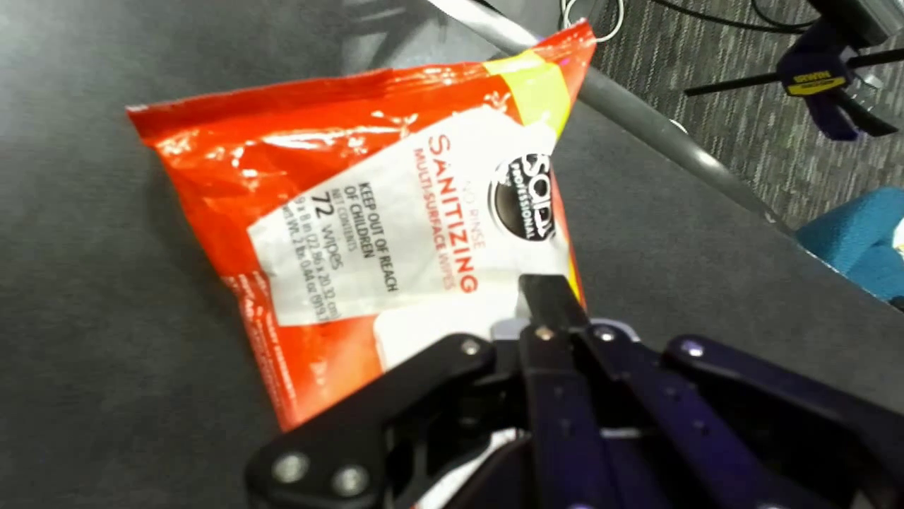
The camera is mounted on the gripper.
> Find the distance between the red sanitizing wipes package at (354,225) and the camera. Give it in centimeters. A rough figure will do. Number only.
17
